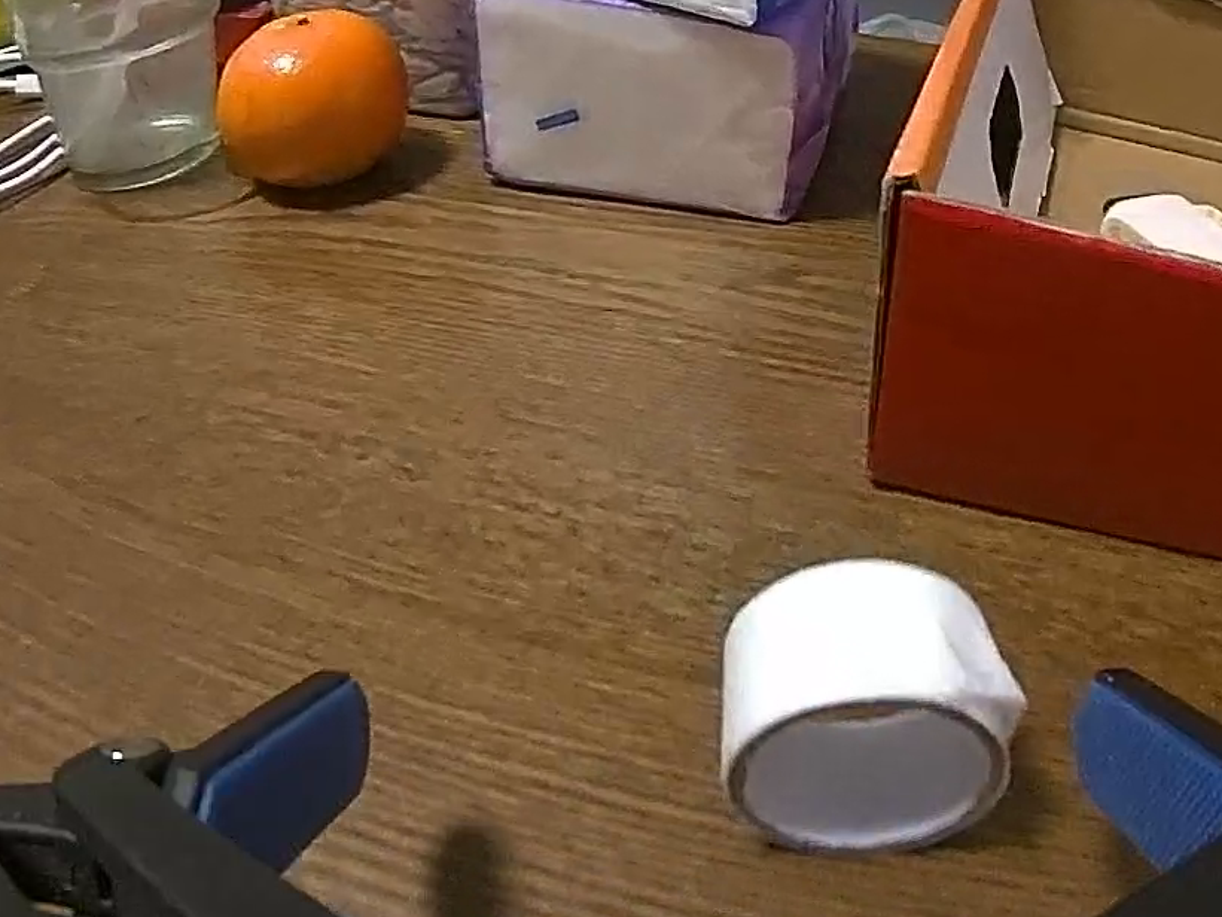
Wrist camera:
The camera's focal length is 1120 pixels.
**Is the red cardboard box located at [1073, 377] positioned on the right or on the left of the white tape roll, as seen in the image?**
Right.

**Is the white tape roll narrow enough to fit between gripper fingers that open to 2 cm? (yes/no)**
No.

**Does the white tape roll need to move down or up in the image so that it reaches the red cardboard box located at [1073, 377]?**
Up.

